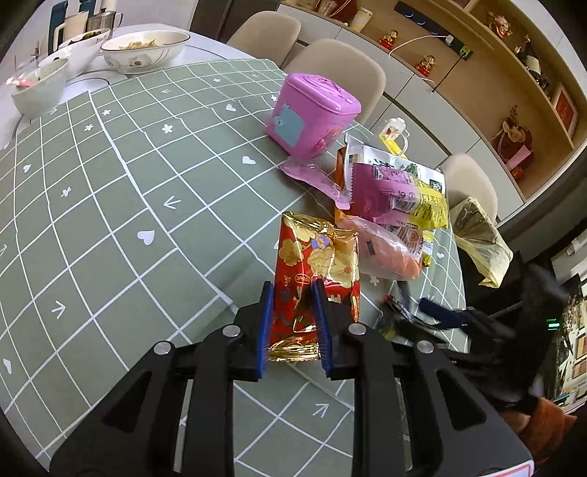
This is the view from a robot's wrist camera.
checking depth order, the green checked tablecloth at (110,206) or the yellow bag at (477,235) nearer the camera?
The green checked tablecloth
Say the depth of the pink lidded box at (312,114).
21 centimetres
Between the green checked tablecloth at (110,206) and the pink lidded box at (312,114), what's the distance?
22 centimetres
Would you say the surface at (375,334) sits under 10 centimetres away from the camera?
Yes
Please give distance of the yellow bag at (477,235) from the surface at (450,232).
11 centimetres
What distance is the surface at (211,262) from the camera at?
17 centimetres
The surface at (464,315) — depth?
17 centimetres
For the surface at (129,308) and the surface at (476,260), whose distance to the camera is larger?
The surface at (476,260)
